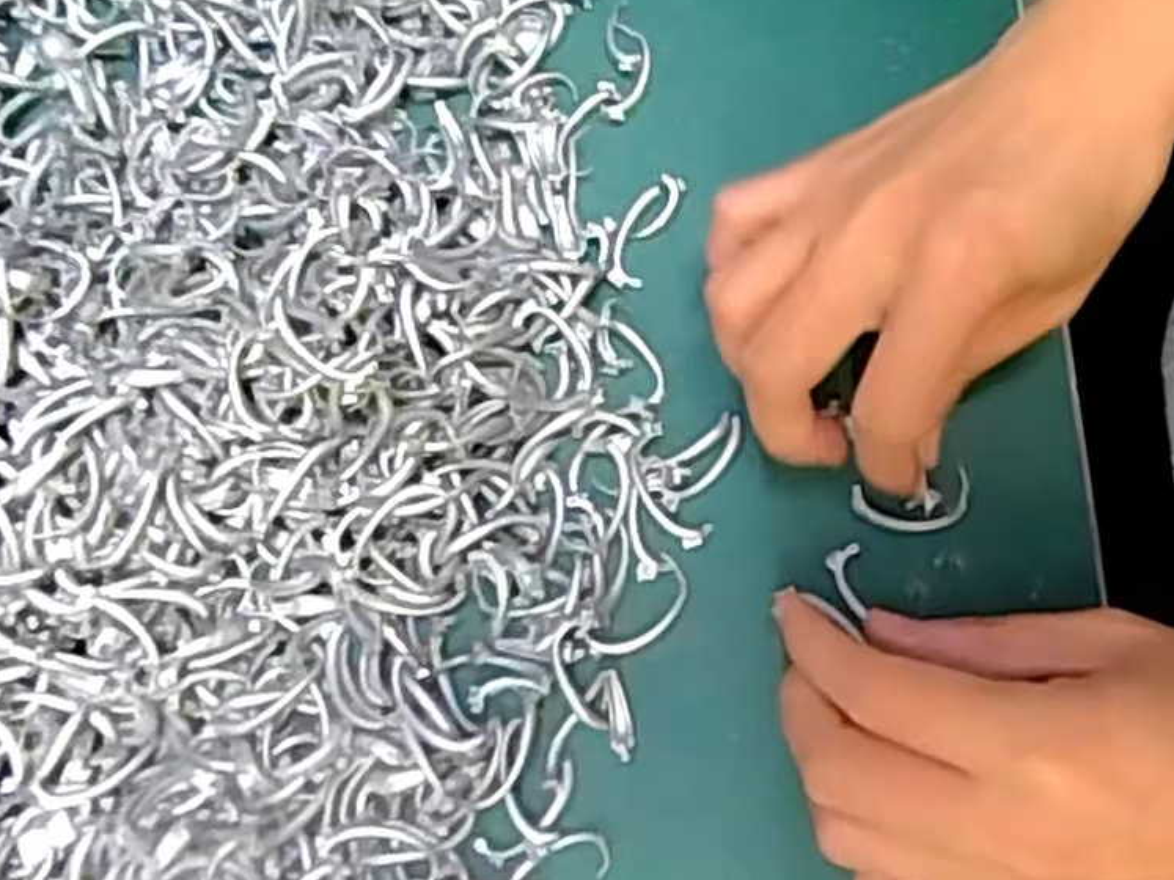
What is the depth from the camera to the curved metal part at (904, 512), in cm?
30.8
